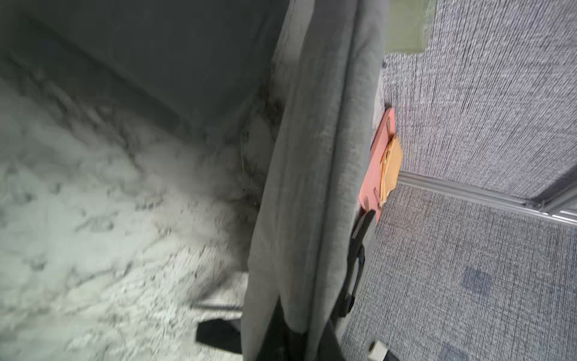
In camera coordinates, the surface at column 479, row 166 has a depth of 66 centimeters.
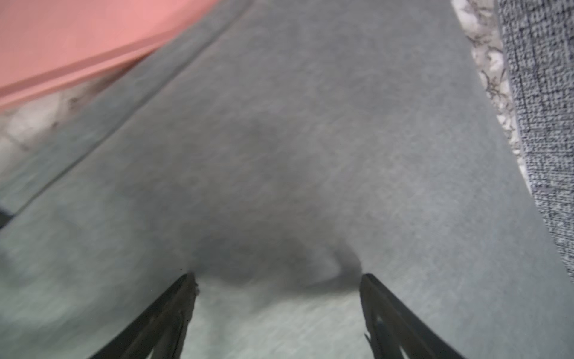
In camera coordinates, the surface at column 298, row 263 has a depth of 10 centimeters.
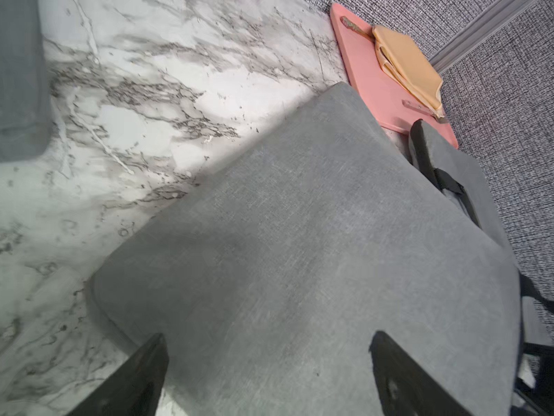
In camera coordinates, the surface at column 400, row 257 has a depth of 22 centimeters.
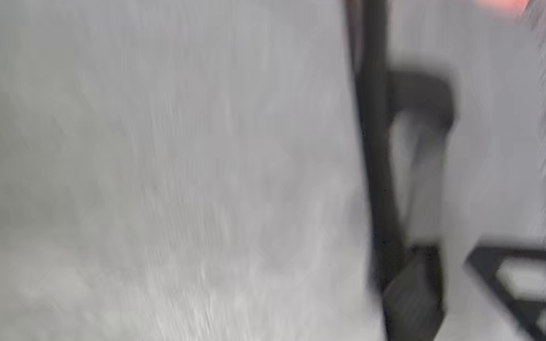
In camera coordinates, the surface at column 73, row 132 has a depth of 17 centimeters.
